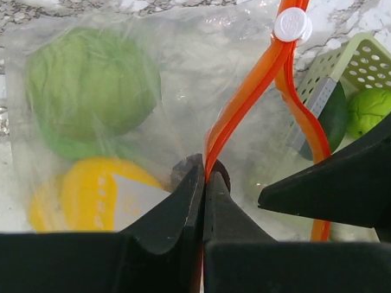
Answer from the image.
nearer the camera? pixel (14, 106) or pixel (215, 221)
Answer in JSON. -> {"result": "pixel (215, 221)"}
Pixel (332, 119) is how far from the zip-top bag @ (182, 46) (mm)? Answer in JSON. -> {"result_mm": 180}
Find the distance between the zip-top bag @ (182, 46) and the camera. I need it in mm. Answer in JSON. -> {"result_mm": 362}
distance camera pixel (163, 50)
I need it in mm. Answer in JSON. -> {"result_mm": 357}
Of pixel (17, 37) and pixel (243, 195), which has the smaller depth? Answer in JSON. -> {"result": "pixel (17, 37)"}
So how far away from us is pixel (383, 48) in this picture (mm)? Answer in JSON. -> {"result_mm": 333}
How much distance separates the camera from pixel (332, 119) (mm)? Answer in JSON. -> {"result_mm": 356}
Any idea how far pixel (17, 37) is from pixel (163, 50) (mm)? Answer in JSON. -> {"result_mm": 138}
